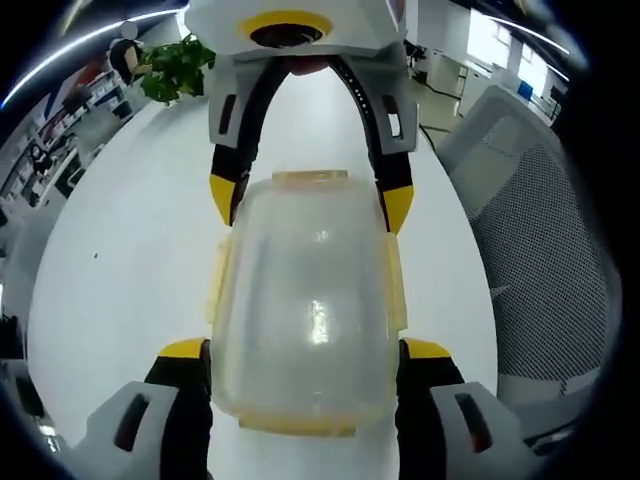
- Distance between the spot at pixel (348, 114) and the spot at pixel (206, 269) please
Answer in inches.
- About 14.4 in.
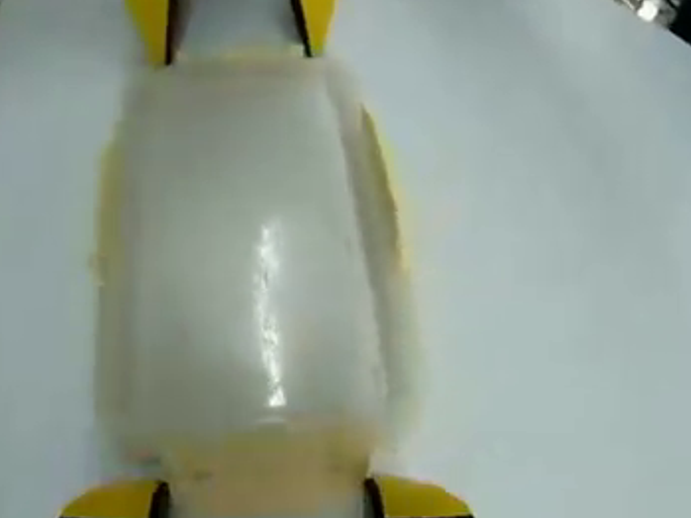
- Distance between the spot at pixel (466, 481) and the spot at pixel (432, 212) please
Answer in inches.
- About 4.3 in.
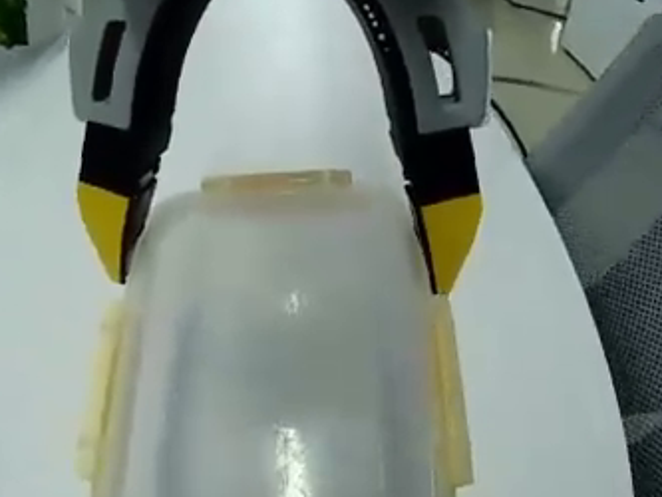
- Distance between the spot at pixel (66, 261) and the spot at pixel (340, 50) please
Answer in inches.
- About 12.7 in.
